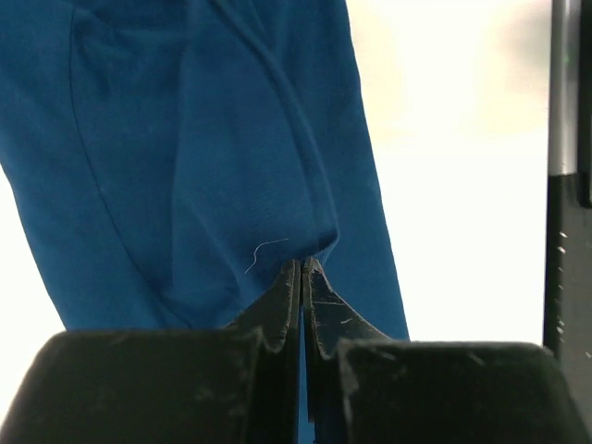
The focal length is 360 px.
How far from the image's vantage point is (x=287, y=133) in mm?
196

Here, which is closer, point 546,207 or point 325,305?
point 325,305

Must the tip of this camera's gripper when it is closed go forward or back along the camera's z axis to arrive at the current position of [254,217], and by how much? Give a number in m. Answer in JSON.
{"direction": "forward", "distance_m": 0.045}

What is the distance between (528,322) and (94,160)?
0.943 ft

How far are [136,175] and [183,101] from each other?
48mm

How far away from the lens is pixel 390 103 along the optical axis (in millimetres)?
219

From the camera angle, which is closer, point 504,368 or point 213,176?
point 504,368

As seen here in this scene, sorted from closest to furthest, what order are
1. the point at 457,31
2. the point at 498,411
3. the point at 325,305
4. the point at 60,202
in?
1. the point at 498,411
2. the point at 325,305
3. the point at 60,202
4. the point at 457,31

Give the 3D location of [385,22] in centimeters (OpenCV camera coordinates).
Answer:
(5.0, -11.9, 21.3)

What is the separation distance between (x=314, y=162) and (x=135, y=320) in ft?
0.44

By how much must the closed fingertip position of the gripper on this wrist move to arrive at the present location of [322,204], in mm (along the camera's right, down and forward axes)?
(11, -29, 53)

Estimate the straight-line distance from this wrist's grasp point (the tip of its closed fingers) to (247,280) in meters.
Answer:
0.06

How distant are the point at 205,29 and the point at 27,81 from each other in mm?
94

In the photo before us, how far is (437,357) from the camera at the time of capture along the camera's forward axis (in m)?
0.03

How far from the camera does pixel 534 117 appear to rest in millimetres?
225

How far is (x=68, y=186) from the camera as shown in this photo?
0.19m

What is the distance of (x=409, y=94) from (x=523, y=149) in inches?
3.22

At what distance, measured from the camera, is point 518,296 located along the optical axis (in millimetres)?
239

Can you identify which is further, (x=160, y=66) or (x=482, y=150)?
(x=482, y=150)

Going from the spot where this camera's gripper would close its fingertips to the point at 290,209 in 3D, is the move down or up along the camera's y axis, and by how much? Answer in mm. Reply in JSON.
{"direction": "up", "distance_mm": 26}

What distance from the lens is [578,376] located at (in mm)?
247

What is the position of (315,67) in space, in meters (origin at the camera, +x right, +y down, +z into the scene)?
(0.009, -0.087, 0.203)

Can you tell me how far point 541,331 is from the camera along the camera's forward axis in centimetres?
24.4

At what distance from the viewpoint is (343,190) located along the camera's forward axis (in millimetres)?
209

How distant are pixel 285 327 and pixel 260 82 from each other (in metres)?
0.15

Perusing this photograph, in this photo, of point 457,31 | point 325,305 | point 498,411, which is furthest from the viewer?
point 457,31

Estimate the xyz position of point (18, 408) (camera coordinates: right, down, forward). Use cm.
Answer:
(-2.4, 1.6, 3.1)
